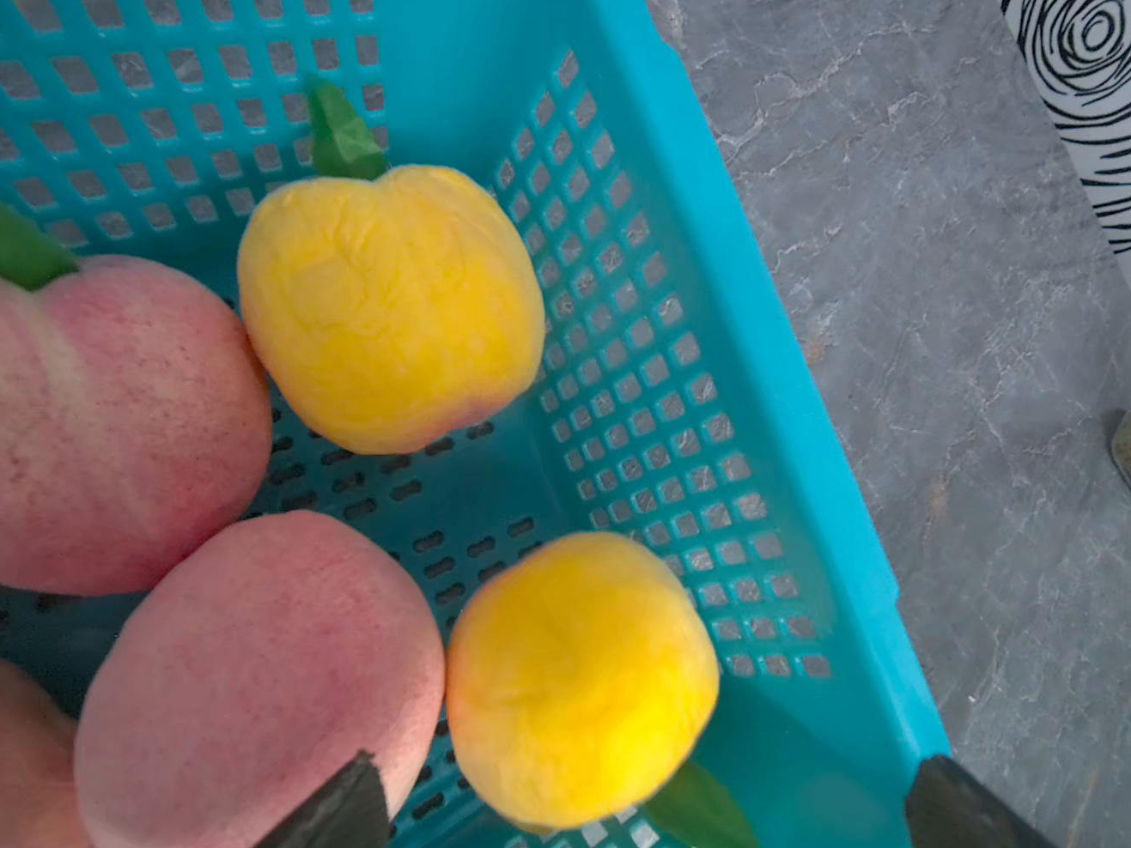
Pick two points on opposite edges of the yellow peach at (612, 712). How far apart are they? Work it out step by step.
True size ~ 6.9 cm
Edge pixels: (454, 749), (719, 688)
Size in pixels = sqrt((719 - 454)**2 + (749 - 688)**2) = 272 px
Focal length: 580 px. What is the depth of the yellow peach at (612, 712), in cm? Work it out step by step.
Distance from the camera = focal length * true size / size in pixels = 580 * 6.9 / 272 = 14.7 cm
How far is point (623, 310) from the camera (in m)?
0.165
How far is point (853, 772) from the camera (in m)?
0.150
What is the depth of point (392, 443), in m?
0.156
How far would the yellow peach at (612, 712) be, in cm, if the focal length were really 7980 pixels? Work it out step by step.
Distance from the camera = focal length * true size / size in pixels = 7980 * 6.9 / 272 = 202.4 cm
